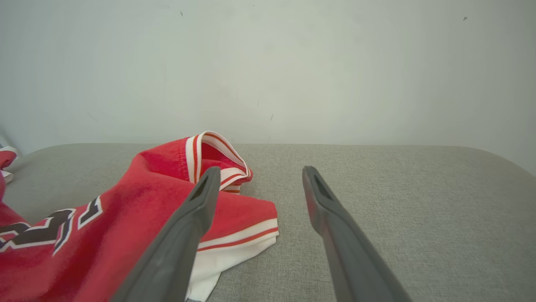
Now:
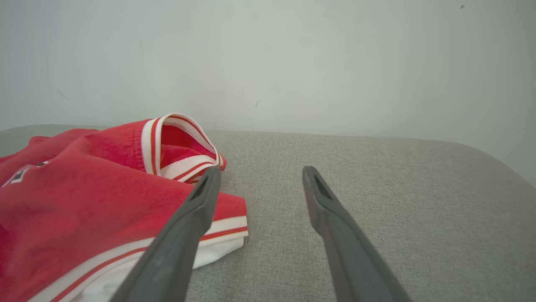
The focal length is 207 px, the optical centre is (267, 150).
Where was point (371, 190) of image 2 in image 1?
[388, 195]
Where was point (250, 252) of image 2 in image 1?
[281, 253]
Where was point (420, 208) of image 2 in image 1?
[437, 210]
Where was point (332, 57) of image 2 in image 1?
[342, 72]
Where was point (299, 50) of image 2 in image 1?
[311, 67]
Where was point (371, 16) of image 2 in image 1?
[378, 32]
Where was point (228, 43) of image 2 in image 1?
[244, 64]
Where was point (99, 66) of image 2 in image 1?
[127, 89]
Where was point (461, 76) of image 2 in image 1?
[470, 83]
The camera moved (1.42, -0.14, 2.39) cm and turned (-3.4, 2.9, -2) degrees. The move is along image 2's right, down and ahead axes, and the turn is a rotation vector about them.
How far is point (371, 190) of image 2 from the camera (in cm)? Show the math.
In image 1: (388, 195)
Lens distortion: small
Corrected for the turn = (388, 195) rotated by (3.4, -2.9, 2) degrees = (372, 185)
Shift in y = 185 - 190 = -5 px, too small to triangulate
Estimated depth: about 23.3 cm
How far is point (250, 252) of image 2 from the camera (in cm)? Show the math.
In image 1: (281, 253)
Lens distortion: small
Corrected for the turn = (281, 253) rotated by (3.4, -2.9, 2) degrees = (267, 238)
Shift in x = 267 - 250 = 17 px
Pixels from centre = 267 - 267 = 0 px
Depth = (focal length * move right - pixels from centre * move ahead) / shift = (207 * 1.42 - 0 * 2.39) / 17 = (293.94 - 0) / 17 = 293.94 / 17 = 17.3 cm
